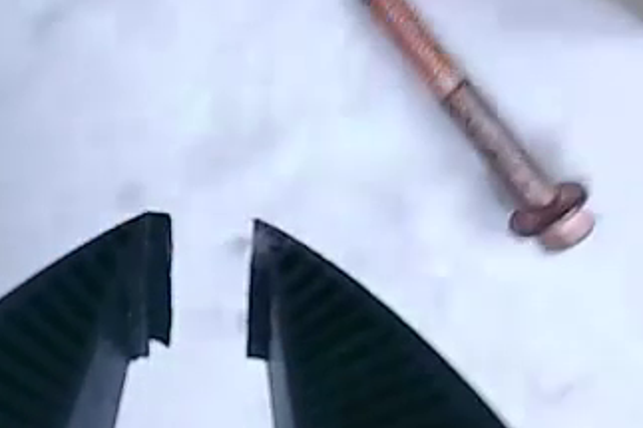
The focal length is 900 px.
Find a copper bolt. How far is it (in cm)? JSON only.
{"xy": [468, 104], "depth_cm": 20.2}
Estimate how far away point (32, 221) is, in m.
0.218
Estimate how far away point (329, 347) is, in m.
0.107
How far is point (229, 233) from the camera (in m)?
0.218
